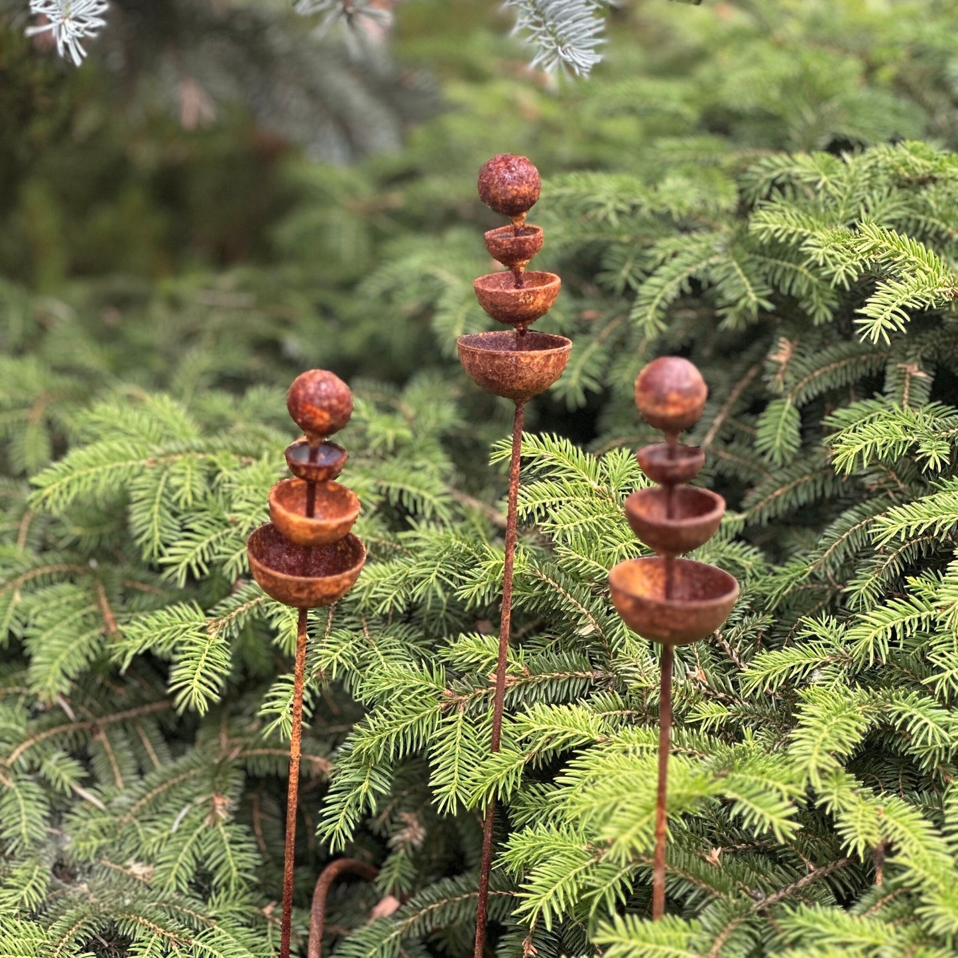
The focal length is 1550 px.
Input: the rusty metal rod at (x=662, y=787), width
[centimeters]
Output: About 0.6 centimeters.
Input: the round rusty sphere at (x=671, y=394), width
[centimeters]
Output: About 4.4 centimeters.
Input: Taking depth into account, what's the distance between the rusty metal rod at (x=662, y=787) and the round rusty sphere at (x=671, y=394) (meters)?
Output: About 0.248 meters.
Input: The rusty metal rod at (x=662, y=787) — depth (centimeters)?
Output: About 97.7 centimeters.
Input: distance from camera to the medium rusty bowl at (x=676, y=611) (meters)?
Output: About 0.941 meters.
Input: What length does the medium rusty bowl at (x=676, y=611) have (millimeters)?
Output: About 76 millimeters.
